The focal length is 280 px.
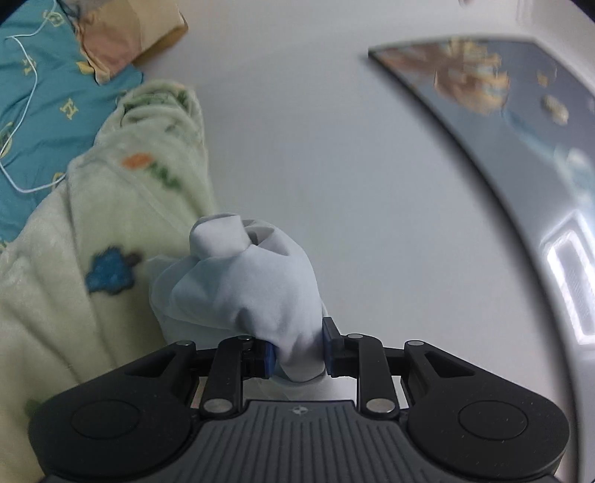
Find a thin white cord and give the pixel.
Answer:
(22, 122)

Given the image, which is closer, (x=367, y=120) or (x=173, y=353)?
(x=173, y=353)

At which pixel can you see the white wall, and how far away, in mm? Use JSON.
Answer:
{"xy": [315, 130], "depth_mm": 750}

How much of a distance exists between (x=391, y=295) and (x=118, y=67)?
38.84 inches

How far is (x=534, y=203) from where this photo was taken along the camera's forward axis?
1.557 ft

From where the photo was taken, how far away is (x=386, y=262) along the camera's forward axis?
56.1 centimetres

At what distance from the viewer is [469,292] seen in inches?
19.36

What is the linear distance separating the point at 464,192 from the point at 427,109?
306 mm

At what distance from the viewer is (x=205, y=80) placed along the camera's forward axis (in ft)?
3.428

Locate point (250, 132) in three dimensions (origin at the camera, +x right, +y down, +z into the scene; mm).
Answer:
(-161, -408, 825)

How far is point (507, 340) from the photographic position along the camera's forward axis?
0.433m

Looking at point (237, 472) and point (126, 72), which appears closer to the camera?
point (237, 472)

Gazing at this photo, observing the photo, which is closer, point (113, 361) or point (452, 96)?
point (113, 361)

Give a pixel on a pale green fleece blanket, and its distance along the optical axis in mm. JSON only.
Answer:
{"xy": [92, 237], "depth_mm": 244}

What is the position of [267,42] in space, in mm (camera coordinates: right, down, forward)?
(-145, -972, 961)

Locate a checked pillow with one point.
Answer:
[122, 33]

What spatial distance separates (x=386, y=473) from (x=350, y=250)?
1.842 ft

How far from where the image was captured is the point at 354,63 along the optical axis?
851mm

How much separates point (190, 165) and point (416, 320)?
0.499 m

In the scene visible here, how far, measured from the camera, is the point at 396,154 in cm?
65.1

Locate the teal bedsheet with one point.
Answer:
(40, 86)

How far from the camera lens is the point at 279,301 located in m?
0.115
